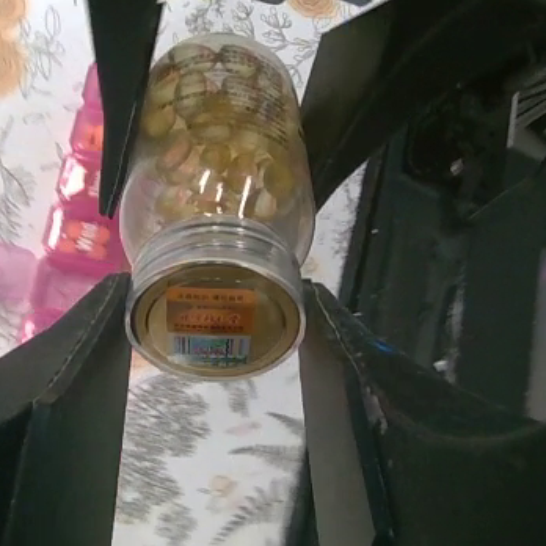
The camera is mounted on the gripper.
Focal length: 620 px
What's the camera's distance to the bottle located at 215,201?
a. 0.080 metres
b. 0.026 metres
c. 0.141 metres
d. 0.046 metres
c
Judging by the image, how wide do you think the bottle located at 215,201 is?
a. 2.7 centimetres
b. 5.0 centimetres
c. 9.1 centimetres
b
